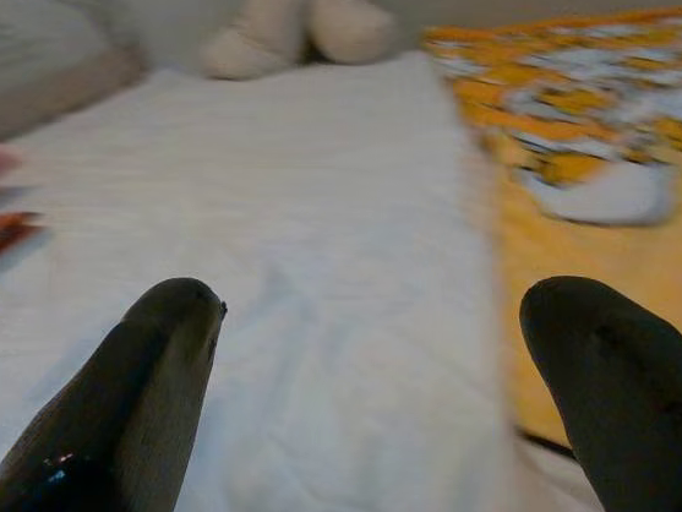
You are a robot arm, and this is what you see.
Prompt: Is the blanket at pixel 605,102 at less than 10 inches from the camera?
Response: no

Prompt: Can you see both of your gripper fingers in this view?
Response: Yes, both are visible.

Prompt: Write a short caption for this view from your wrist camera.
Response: Two dark gripper fingers reach over a white cloth beside a patterned orange and yellow one.

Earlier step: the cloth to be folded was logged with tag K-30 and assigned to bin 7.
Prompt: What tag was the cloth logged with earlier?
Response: K-30

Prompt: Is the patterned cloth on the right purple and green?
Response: No, it's mostly orange and yellow.

